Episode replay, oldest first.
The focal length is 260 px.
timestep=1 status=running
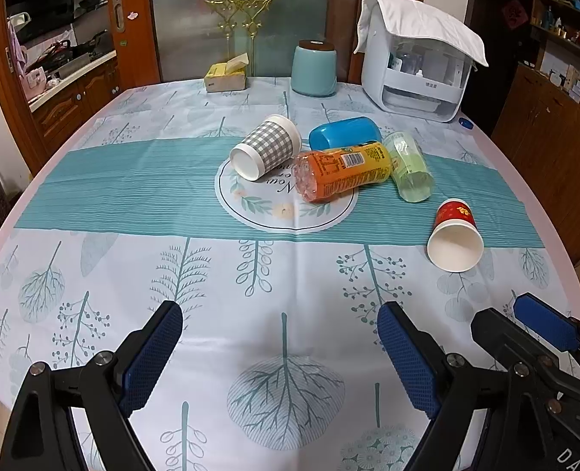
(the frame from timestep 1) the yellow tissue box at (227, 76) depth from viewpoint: 556 mm
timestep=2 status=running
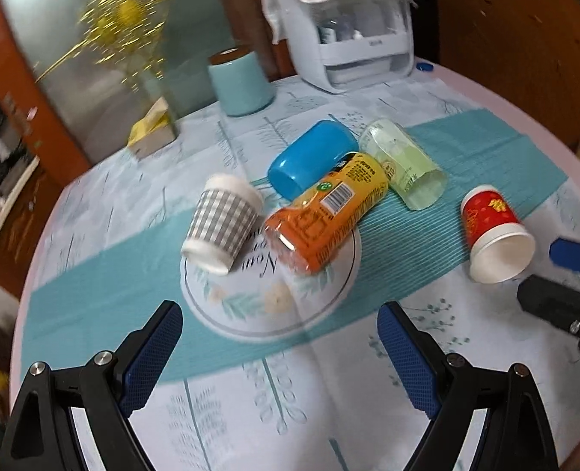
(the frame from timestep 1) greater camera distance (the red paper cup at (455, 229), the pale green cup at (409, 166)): the pale green cup
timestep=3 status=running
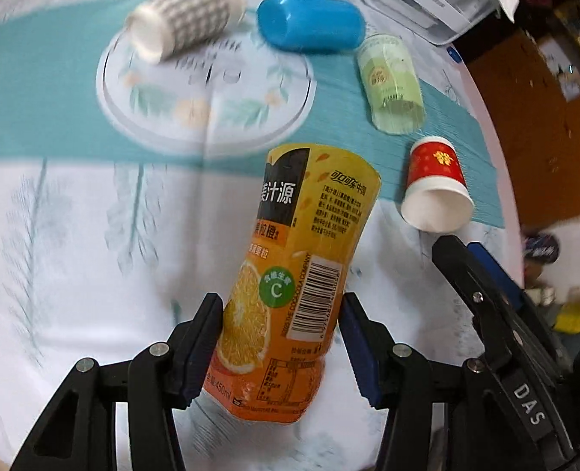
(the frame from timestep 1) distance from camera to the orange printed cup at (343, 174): 313 mm
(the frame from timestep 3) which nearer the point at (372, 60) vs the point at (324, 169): the point at (324, 169)
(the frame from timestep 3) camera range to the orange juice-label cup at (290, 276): 98 mm
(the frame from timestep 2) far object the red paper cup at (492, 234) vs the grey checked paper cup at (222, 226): the grey checked paper cup
